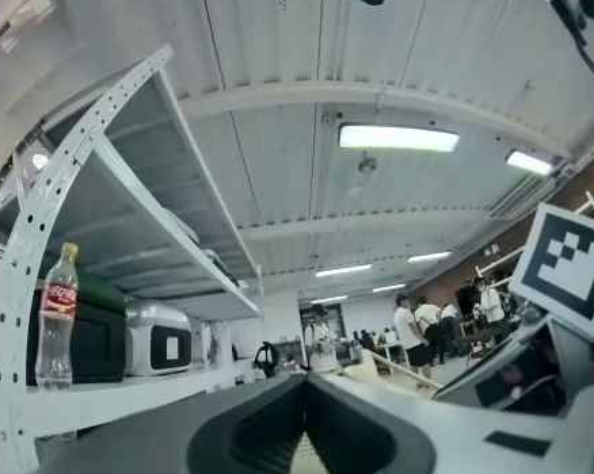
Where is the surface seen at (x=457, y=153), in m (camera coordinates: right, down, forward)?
(2.018, -1.158, 2.186)

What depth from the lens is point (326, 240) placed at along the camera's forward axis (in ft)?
12.229

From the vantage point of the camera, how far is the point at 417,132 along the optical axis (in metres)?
1.525

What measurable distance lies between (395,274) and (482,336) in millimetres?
2612

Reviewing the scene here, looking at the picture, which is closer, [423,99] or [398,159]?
[423,99]

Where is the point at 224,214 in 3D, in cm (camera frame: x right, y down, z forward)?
(-40.7, -13.3, 113.7)

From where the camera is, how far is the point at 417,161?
2316 mm

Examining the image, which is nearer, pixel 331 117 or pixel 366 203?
pixel 331 117

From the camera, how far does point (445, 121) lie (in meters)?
1.789

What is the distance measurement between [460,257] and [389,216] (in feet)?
9.205

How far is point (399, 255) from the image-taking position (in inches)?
177.42

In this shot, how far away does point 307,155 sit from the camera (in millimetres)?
2129

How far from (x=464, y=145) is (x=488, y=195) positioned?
175.8 centimetres

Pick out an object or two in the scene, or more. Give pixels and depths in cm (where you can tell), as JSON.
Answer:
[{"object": "white shelf rack", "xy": [79, 187]}, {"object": "dark green case", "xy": [102, 336]}, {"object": "cola bottle", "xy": [57, 314]}, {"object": "clothes hanger", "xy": [399, 369]}, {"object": "silver appliance", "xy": [162, 339], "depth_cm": 55.2}]

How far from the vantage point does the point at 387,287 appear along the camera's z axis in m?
4.653

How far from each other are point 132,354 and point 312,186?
2.403 m

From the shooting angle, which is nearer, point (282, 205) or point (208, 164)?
point (208, 164)

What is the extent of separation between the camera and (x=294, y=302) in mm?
5232
